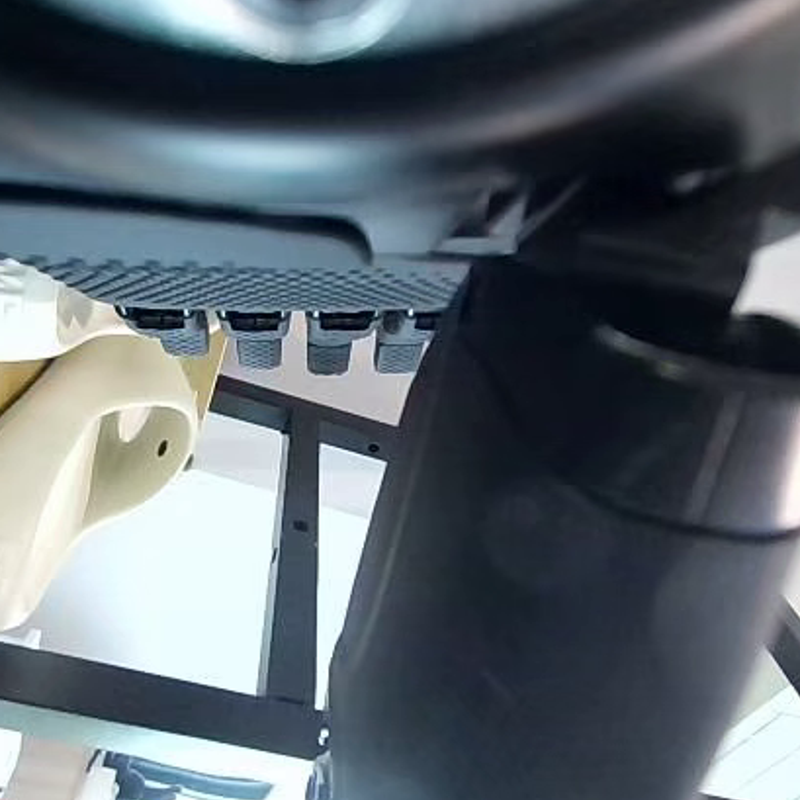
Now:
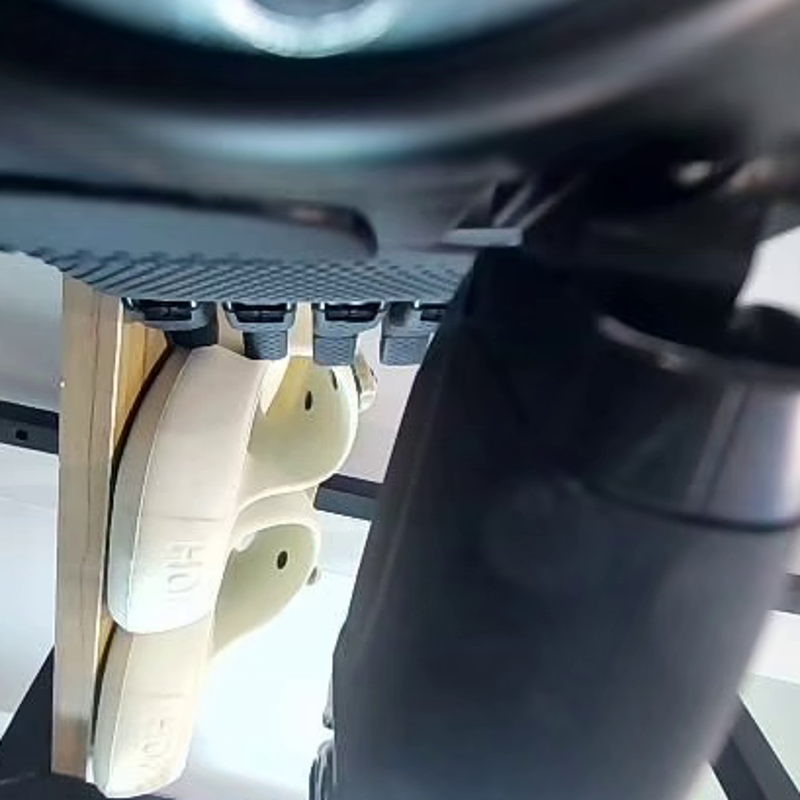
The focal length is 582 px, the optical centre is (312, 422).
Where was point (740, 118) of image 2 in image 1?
on the gripper
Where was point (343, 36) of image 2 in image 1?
moved
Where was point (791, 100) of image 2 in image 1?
on the gripper
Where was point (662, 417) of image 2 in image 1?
on the gripper
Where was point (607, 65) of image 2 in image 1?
on the gripper
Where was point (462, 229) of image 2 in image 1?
on the gripper
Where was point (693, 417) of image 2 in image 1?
on the gripper
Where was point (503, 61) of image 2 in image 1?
on the gripper
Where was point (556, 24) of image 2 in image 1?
on the gripper
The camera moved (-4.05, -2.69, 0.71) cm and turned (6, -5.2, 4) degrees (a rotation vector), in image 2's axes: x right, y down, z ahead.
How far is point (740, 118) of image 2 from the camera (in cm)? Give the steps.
Match in image 1: it moves with the camera, so can't triangulate
Depth by eye ≈ 4.1 cm
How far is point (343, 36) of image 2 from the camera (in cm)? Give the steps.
Match in image 1: it moved, so can't triangulate
Depth by eye ≈ 4.0 cm
